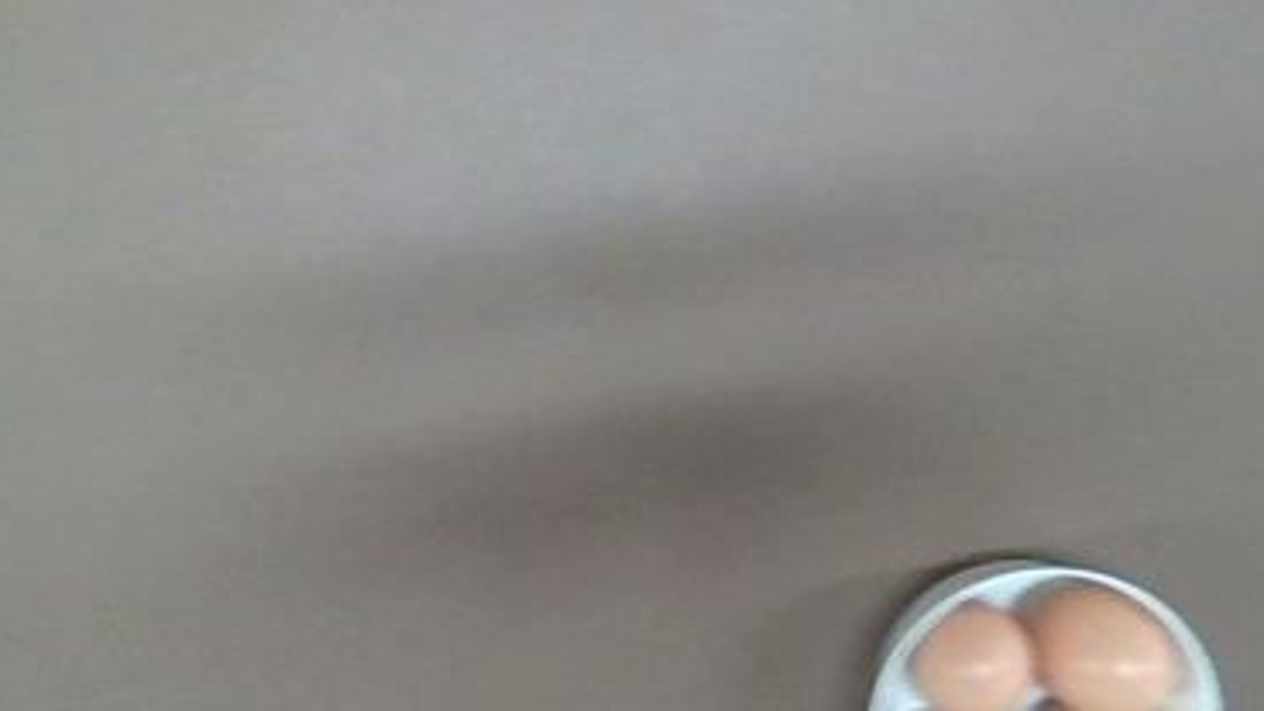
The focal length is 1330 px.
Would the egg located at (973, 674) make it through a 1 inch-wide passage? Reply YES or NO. NO
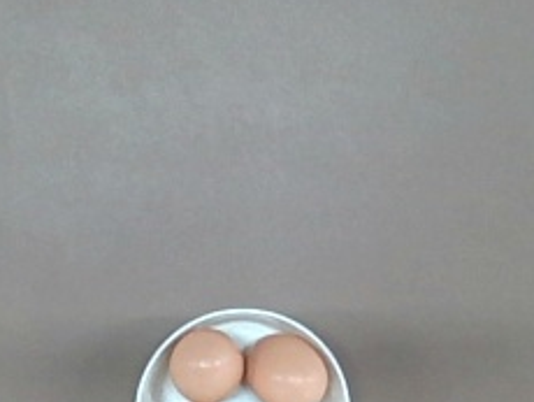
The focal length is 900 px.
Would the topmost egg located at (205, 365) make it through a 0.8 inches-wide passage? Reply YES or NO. NO
